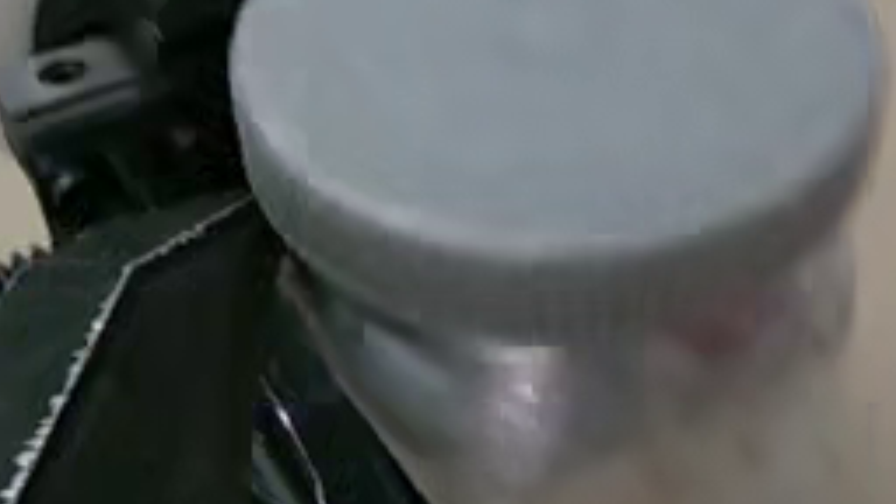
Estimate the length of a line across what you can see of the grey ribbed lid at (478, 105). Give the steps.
Physical size ≈ 4.5 cm
Edges: (246, 145), (877, 39)
Size in the image = √((877 - 246)² + (145 - 39)²) = 640 px
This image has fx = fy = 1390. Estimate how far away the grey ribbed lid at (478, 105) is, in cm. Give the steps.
Distance = focal length · physical size / size in the image = 1390 · 4.5 / 640 = 9.8 cm
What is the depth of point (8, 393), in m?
0.067
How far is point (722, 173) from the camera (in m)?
0.088
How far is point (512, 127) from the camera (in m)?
0.090
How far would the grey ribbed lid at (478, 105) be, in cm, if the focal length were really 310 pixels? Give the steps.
Distance = focal length · physical size / size in the image = 310 · 4.5 / 640 = 2.2 cm
